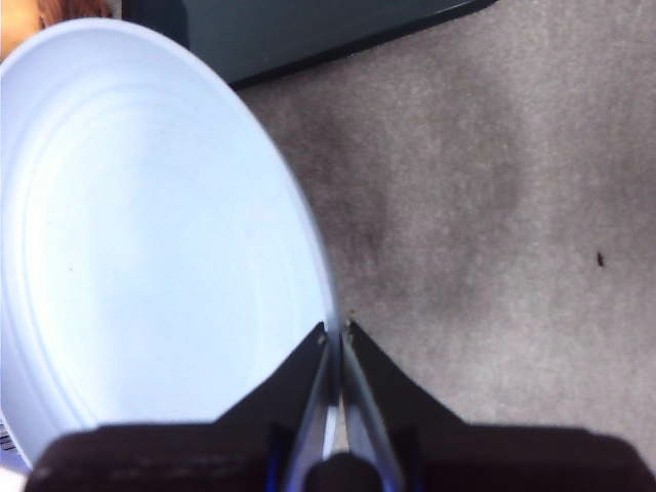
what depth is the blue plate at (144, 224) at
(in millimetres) Its depth is about 190 mm.
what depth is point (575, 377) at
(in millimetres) Its depth is about 185 mm.
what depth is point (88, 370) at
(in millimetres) Its depth is about 217 mm.
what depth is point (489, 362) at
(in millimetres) Its depth is about 202 mm.
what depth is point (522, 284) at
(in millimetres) Its depth is about 197 mm.
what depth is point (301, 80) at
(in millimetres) Its depth is about 267 mm.
